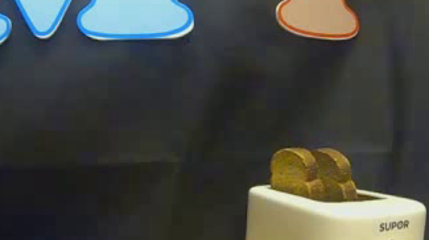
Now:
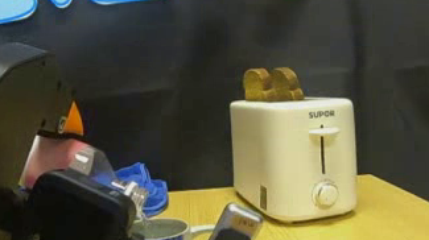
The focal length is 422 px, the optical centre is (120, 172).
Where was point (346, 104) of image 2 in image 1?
[418, 210]
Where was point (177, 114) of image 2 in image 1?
[176, 196]
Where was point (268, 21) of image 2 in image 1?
[297, 81]
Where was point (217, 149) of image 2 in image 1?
out of view
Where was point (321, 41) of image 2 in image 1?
[357, 112]
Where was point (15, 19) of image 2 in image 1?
out of view
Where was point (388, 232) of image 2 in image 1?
out of view
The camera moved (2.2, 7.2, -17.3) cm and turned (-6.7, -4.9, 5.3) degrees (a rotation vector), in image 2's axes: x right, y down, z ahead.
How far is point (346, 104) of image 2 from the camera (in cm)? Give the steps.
Match in image 1: (418, 210)
Lens distortion: too large to triangulate
Depth by eye ~ 46.2 cm
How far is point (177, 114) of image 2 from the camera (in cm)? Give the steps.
Match in image 1: (176, 196)
Lens distortion: too large to triangulate
Depth by eye ~ 71.5 cm
